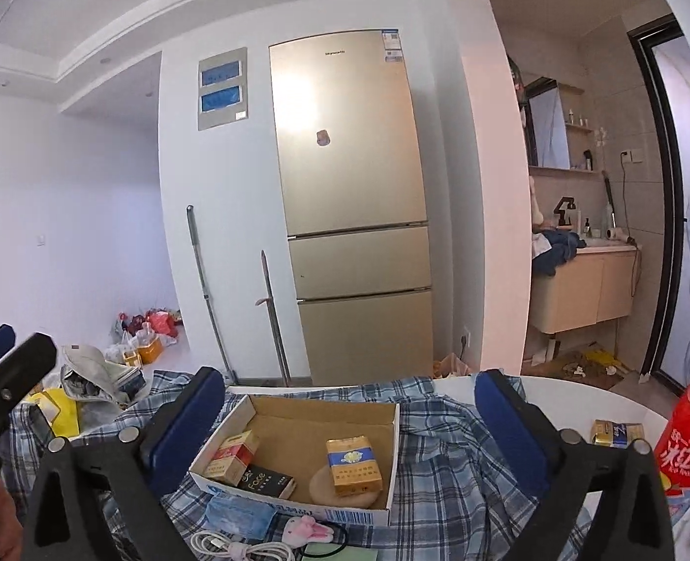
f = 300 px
Relative to the camera, the point at (343, 403) sits at a depth of 41.4 cm.
Of the point at (503, 144) and the point at (321, 23), the lower depth value goes to the point at (503, 144).
The distance between the lens and the point at (206, 386) is 9.3 cm.
From the look of it, the point at (294, 97) is 97.4 cm from the camera.
The estimated depth of the point at (595, 197) from the camera is 140.5 cm.
